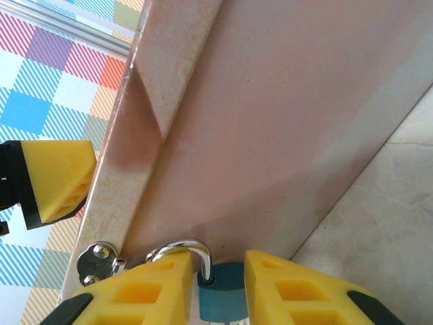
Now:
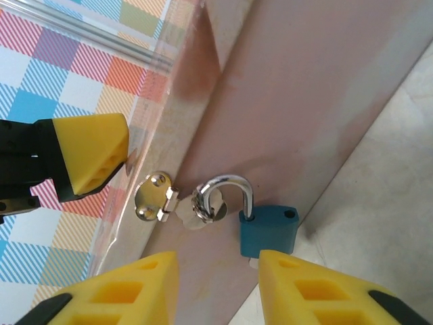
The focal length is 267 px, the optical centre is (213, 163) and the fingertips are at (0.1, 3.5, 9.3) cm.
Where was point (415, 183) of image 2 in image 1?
[382, 241]
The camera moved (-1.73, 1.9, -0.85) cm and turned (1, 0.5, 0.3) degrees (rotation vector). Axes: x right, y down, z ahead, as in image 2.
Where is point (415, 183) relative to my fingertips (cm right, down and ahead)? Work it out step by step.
In image 1: (382, 241)
Lens distortion: small
With the camera's turn undone = (382, 241) rotated by (-1, -0.5, -0.3) degrees = (380, 245)
Shift in y = 245 - 183 = 62 px
Pixels from centre = 245 - 163 = 82 px
Depth = (focal length * move down - pixels from centre * move ahead) / shift = (267 * 1.9 - 82 * (-0.85)) / 62 = (507.3 - (-69.7)) / 62 = 577 / 62 = 9.3 cm
Right of the camera ~ 7.2 cm
Down from the camera ~ 0.7 cm
Offset = (right, down, depth) - fingertips = (7.2, 0.7, 9.3) - (0.1, 3.5, 9.3) = (7.1, -2.8, 0.0) cm
Is that point where the fingertips would close? no
